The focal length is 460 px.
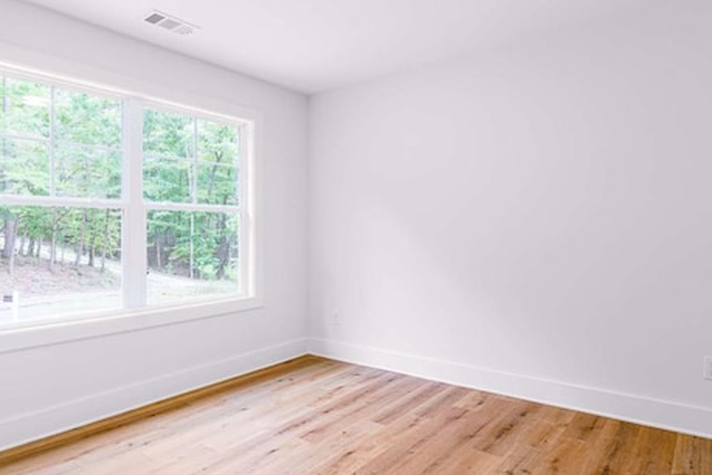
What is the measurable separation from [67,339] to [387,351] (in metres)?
2.29

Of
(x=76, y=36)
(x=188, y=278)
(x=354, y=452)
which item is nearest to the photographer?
(x=354, y=452)

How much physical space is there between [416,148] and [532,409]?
2158 millimetres

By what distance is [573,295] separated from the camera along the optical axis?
296 cm

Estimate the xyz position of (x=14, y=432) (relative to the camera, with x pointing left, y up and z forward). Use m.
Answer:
(1.88, -1.08, 2.69)

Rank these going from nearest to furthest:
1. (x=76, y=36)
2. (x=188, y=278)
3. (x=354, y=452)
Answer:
(x=354, y=452) → (x=76, y=36) → (x=188, y=278)

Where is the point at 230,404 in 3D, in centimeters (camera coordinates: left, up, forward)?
(85, -115, 322)

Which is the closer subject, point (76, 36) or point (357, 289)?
point (76, 36)

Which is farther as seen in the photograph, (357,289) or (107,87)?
(357,289)

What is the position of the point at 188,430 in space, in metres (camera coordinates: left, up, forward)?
(0.99, -1.16, 2.82)

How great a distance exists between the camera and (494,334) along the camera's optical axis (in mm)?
3322

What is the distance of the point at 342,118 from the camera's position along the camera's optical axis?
14.1ft

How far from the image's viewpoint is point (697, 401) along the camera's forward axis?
250cm

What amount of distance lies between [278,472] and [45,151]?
2326 millimetres

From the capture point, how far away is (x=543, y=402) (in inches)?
120

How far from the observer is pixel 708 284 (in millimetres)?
2462

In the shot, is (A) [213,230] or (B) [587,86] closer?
(B) [587,86]

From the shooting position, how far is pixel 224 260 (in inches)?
157

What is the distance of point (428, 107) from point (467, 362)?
204cm

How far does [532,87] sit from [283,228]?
8.06 ft

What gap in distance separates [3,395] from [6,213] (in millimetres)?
1019

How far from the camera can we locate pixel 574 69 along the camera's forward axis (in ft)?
9.68

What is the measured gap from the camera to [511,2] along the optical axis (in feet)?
8.70
